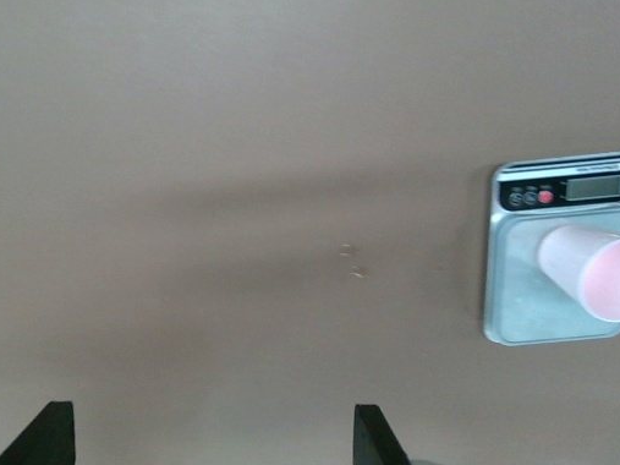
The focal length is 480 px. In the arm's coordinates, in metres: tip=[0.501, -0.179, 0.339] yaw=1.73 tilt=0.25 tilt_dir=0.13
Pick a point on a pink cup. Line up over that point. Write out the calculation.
Pink cup: pixel (588, 261)
Where the gripper would land: (237, 184)
Gap right in the image ≈ 0.299 m
Gap up in the image ≈ -0.046 m
Image right, in the arm's axes = (cos(yaw), sin(yaw)) = (cos(1.73), sin(1.73)) = (-0.159, 0.987)
Image up, in the arm's axes = (-sin(yaw), cos(yaw)) = (-0.987, -0.159)
Move = gap right * image right + gap up * image up = 0.299 * (-0.159, 0.987) + (-0.046) * (-0.987, -0.159) = (-0.002, 0.302) m
Goal = tip + move = (0.501, -0.179) + (-0.002, 0.302) = (0.499, 0.123) m
Distance to move = sqrt((-0.002)^2 + 0.302^2) = 0.302 m
Lined up to begin with (within 0.02 m)? 0.302 >= 0.02, so no
